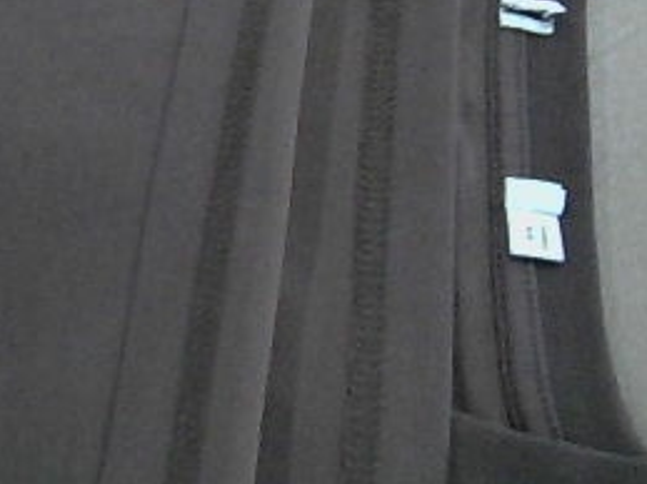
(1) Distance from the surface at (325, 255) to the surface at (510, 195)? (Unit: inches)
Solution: 1.8 in
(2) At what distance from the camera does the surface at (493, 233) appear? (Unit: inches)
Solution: 10.3 in
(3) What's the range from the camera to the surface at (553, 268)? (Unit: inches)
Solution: 10.2 in
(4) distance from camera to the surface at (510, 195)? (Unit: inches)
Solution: 10.4 in
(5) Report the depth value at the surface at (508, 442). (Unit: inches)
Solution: 9.5 in
